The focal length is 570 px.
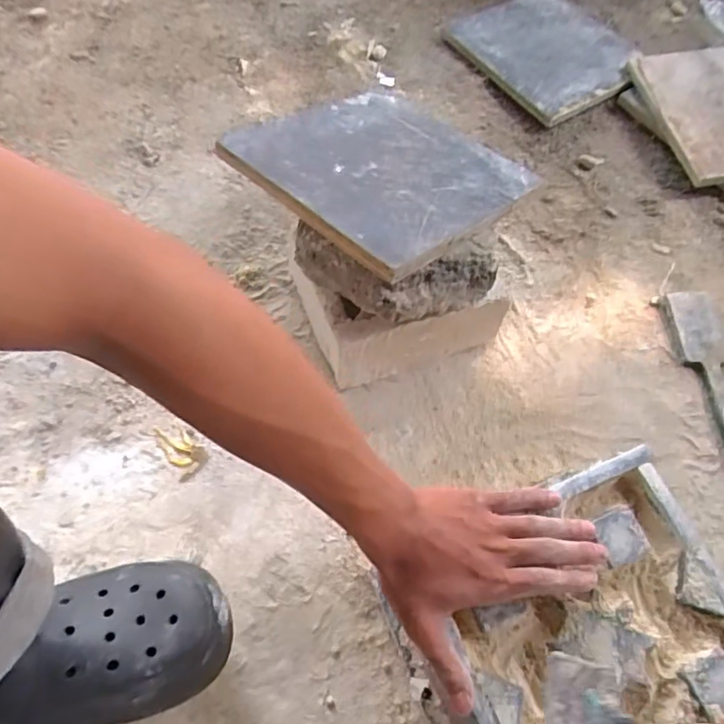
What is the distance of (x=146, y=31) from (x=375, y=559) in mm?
875

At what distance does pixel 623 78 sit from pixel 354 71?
425mm

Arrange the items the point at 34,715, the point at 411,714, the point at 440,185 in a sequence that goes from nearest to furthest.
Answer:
the point at 34,715 < the point at 411,714 < the point at 440,185

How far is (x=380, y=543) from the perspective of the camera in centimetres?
37.9

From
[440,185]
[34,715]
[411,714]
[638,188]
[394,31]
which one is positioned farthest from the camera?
[394,31]

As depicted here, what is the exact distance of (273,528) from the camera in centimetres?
55.5

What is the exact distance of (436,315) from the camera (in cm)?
56.5

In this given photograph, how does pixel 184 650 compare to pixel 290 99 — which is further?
pixel 290 99

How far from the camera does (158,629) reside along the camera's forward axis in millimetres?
438

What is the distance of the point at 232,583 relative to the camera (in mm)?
535

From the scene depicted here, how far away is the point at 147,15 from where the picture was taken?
0.889 m

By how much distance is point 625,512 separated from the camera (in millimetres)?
463

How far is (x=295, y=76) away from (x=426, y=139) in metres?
0.336

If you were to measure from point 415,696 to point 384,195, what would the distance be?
0.453 metres

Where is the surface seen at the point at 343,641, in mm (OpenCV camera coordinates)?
(-17, 257, 528)

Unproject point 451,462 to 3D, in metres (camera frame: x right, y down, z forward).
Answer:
(0.096, 0.107, 0.607)

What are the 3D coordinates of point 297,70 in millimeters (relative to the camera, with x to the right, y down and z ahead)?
(-99, -446, 864)

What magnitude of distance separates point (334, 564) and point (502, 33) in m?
0.862

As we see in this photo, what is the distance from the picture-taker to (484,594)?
0.404 metres

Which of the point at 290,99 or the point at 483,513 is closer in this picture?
the point at 483,513

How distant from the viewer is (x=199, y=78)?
83.9cm

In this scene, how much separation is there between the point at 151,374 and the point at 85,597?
306mm

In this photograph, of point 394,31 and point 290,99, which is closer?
point 290,99
